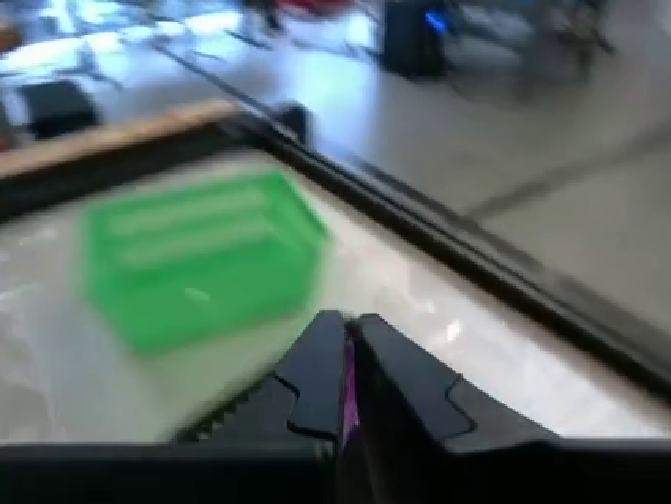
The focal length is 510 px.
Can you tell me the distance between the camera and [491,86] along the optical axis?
327.8cm

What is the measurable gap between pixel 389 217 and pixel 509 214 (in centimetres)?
174.1

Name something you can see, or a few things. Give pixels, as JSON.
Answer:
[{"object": "purple trinket", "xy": [349, 395]}]

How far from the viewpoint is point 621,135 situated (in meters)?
2.633

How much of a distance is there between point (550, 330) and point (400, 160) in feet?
7.206

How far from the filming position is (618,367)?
0.303m

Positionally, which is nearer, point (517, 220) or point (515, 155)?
point (517, 220)

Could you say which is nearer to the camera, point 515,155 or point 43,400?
point 43,400

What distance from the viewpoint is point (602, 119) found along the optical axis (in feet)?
9.211

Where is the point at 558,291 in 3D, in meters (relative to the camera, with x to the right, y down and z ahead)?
(0.146, 0.026, 0.345)

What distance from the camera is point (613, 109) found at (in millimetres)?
2904

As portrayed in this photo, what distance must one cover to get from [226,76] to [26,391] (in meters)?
3.538

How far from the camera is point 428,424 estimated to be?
64 millimetres

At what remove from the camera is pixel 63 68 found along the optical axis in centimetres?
352.5

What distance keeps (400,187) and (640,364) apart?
1987 mm

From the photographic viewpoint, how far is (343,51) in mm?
3986

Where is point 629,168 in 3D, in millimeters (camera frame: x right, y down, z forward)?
(1313, -374, 2351)

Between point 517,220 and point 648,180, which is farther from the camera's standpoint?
point 648,180
